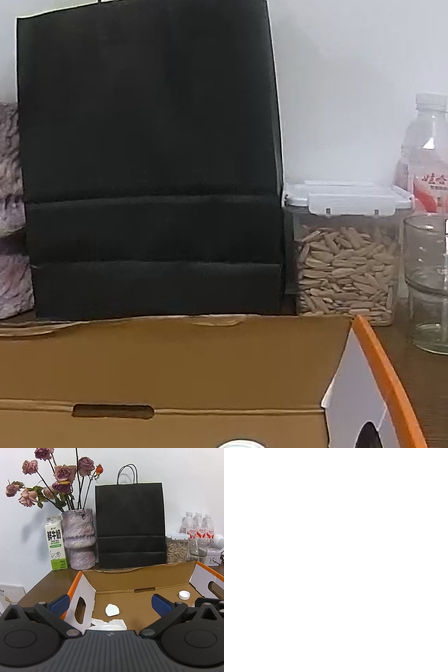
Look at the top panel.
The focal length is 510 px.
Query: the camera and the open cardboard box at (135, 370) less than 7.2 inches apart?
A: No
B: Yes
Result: A: No
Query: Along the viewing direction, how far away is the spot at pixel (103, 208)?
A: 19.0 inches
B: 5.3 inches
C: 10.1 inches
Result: A: 19.0 inches
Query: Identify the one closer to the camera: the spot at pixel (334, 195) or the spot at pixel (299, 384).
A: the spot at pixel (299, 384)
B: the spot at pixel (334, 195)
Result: A: the spot at pixel (299, 384)
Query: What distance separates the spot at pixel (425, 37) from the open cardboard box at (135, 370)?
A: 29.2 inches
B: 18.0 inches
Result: B: 18.0 inches
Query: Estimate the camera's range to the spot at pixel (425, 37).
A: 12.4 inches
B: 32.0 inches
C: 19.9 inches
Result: C: 19.9 inches
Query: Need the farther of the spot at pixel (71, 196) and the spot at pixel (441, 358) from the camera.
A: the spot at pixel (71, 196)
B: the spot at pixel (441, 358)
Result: A: the spot at pixel (71, 196)
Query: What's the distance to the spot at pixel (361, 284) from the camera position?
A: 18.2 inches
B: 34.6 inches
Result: A: 18.2 inches
